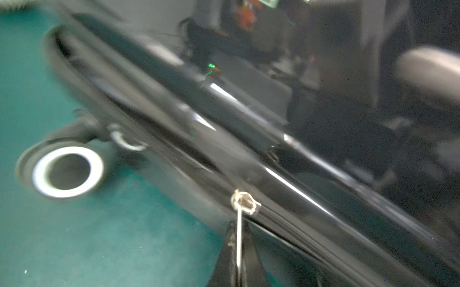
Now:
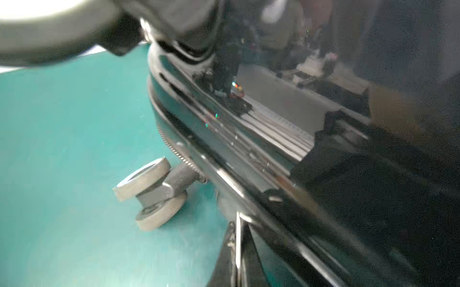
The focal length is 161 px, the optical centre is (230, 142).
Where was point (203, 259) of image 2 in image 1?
[86, 230]
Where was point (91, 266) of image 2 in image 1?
out of view
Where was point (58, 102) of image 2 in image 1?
out of view
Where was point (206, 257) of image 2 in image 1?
[90, 227]
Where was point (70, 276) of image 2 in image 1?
out of view
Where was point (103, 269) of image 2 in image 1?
out of view
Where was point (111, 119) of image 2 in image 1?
out of view
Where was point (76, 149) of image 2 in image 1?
out of view
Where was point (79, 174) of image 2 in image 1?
out of view
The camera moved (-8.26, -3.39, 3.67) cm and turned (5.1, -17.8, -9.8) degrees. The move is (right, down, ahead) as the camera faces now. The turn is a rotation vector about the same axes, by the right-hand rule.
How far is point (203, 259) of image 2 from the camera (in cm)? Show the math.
Same point in image 1: (86, 230)
Lens distortion: small, but non-square pixels can throw off triangulation
Estimated depth ≈ 17.3 cm
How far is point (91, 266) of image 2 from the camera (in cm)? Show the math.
Same point in image 1: out of view, so can't triangulate
Estimated depth ≈ 15.7 cm
